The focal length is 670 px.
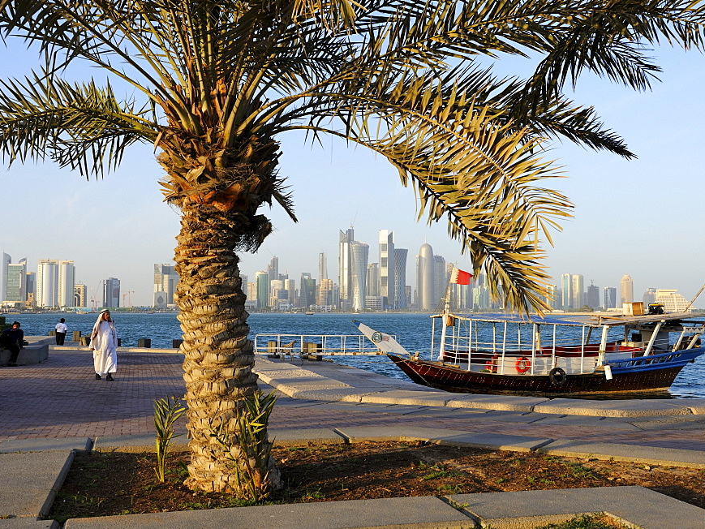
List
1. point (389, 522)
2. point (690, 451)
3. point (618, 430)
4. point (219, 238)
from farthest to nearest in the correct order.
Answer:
point (618, 430) > point (690, 451) > point (219, 238) > point (389, 522)

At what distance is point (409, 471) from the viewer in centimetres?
604

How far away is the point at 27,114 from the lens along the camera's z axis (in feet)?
22.2

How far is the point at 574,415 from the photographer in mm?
10684

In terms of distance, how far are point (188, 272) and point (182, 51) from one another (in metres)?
1.95

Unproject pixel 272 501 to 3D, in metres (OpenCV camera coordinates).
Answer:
(-0.63, 1.85, 5.23)

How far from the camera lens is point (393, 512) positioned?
15.4 ft

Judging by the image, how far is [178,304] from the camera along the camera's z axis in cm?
554

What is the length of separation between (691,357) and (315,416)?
60.0ft

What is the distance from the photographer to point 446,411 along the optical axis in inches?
421

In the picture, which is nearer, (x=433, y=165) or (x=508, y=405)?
(x=433, y=165)

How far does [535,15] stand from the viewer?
5659 millimetres

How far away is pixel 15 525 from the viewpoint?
444cm

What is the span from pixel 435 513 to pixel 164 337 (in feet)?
231

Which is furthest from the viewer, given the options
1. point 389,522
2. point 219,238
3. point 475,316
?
point 475,316

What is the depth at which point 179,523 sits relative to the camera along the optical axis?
4.49 metres

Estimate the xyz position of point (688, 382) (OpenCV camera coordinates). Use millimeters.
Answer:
(15775, 5544, 31129)

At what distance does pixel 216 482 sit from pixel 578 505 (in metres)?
2.83

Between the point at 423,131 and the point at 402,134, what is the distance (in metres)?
0.20

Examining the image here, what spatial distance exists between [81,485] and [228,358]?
5.49 ft

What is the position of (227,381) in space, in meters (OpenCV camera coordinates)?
(-1.02, 0.95, 5.47)

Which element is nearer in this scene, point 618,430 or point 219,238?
point 219,238
